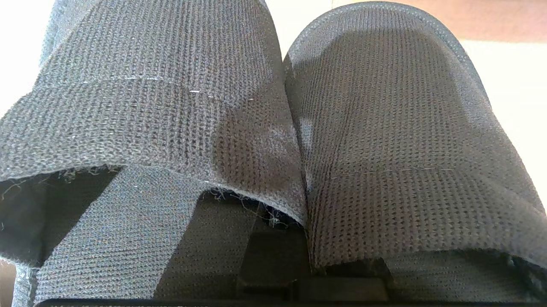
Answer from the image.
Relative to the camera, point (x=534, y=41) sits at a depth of 448 mm.
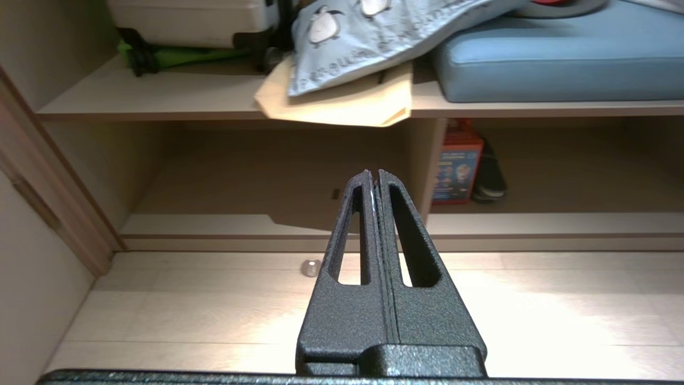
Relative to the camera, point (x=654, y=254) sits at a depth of 905 mm.
